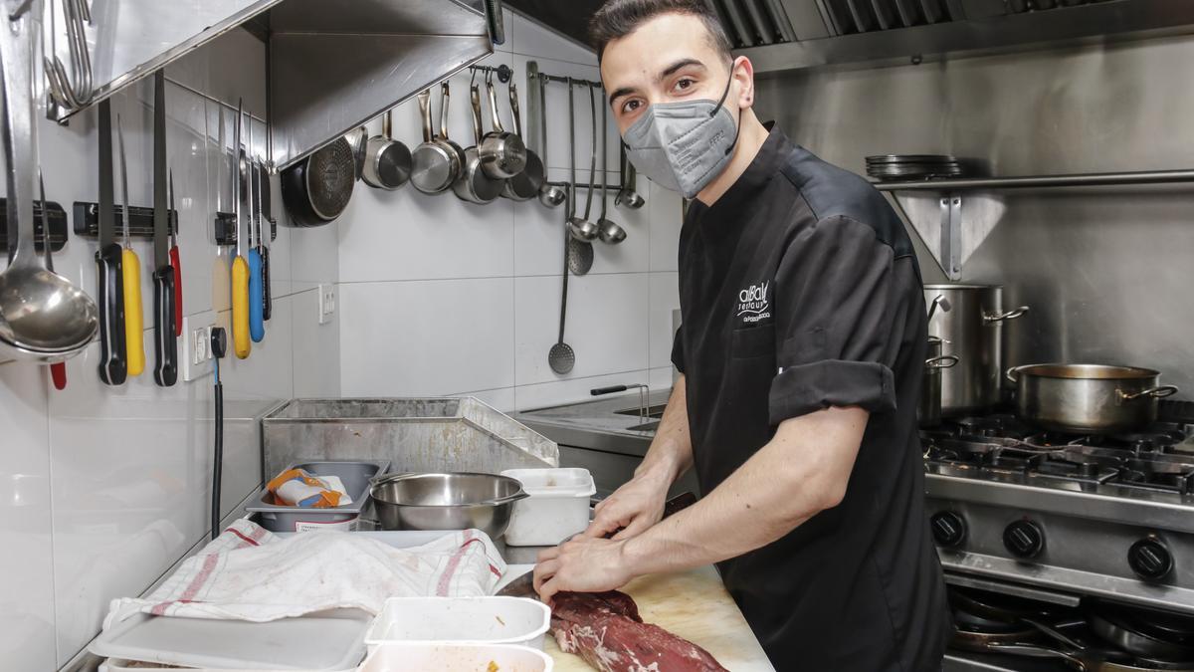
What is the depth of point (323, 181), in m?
2.156
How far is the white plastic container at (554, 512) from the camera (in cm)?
162.9
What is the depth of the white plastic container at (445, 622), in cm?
110.3
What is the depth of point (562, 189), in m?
3.059
